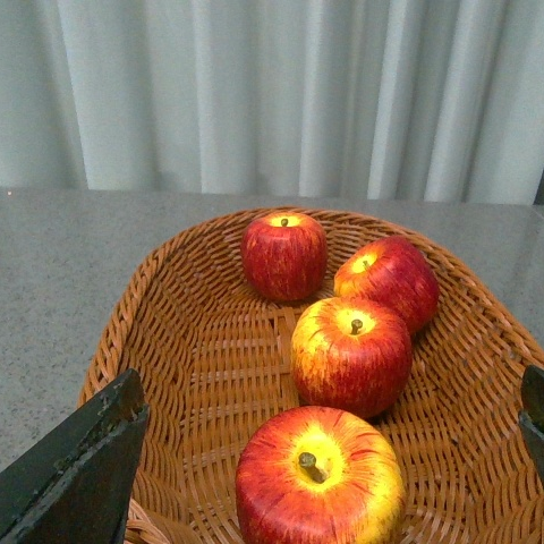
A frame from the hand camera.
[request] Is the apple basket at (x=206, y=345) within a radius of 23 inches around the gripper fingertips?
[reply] Yes
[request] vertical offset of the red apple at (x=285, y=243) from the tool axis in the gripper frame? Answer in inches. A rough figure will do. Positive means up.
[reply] -3
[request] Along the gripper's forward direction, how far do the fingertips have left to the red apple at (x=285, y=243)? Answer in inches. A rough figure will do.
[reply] 9
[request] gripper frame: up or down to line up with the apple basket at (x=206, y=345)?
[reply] down
